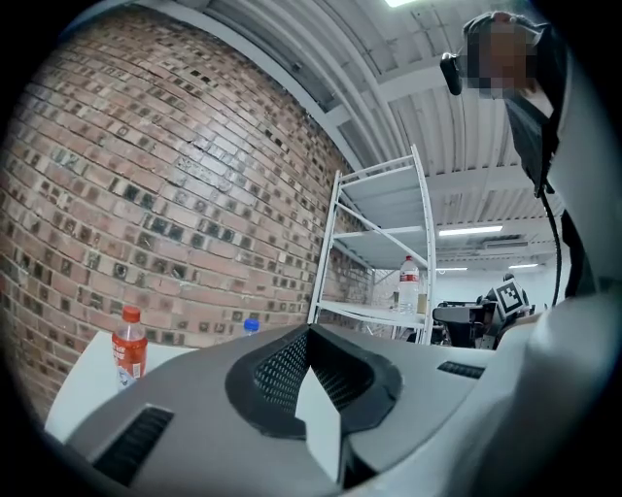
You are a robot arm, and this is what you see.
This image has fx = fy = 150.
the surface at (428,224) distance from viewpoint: 0.546 m
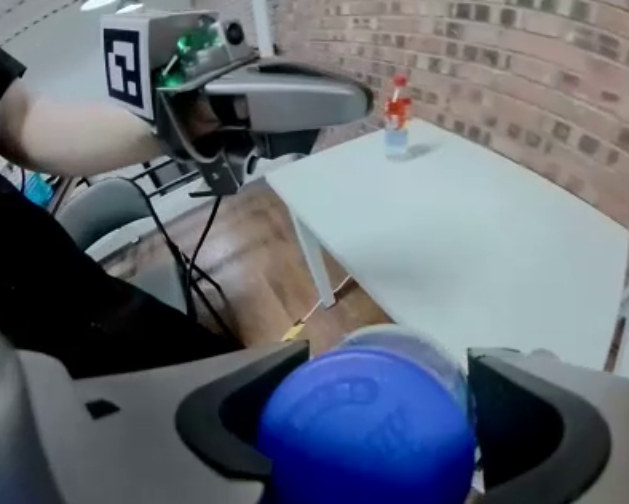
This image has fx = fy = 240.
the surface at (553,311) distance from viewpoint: 0.260 m
